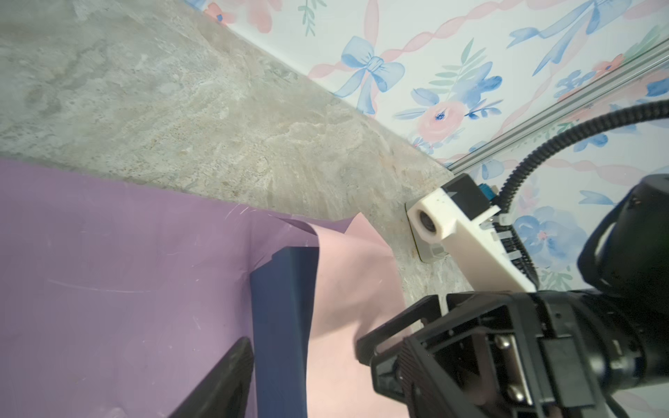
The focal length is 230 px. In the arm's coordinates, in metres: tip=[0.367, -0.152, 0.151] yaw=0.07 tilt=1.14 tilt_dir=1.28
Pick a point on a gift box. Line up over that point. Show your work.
Gift box: pixel (279, 318)
Going straight down, the gripper lands at: (220, 360)
Offset right in the picture ≈ 0.022 m
Offset up in the picture ≈ 0.026 m
Picture right, in the arm's axes = (cos(yaw), sin(yaw)) = (cos(0.07), sin(0.07)) = (0.998, 0.070)
Picture up, in the arm's axes = (-sin(yaw), cos(yaw)) = (-0.070, 0.998)
Move = offset right · picture right + offset up · picture up = 0.022 · (0.998, 0.070) + 0.026 · (-0.070, 0.998) = (0.020, 0.027) m
New position = tip + move = (0.367, -0.152) + (0.020, 0.027) = (0.387, -0.125) m
Length of the move = √(0.020² + 0.027²) = 0.034 m
Already lined up (within 0.02 m)? 0.034 ≥ 0.02, so no
